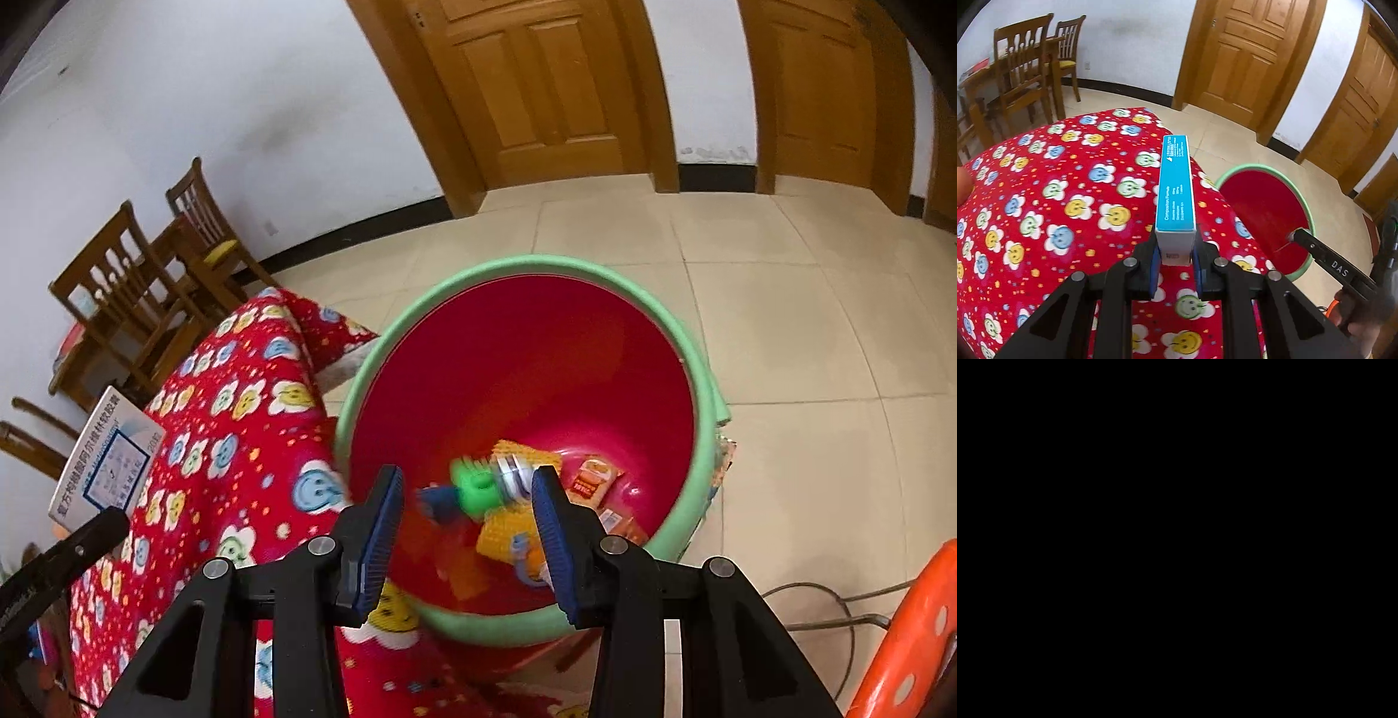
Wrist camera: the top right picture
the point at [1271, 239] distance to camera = 15.9 inches.
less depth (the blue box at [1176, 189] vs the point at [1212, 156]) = The blue box at [1176, 189].
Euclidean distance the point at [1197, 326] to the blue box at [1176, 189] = 5.6 inches.
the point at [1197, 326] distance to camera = 4.9 inches.
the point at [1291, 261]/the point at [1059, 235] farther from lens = The point at [1291, 261].
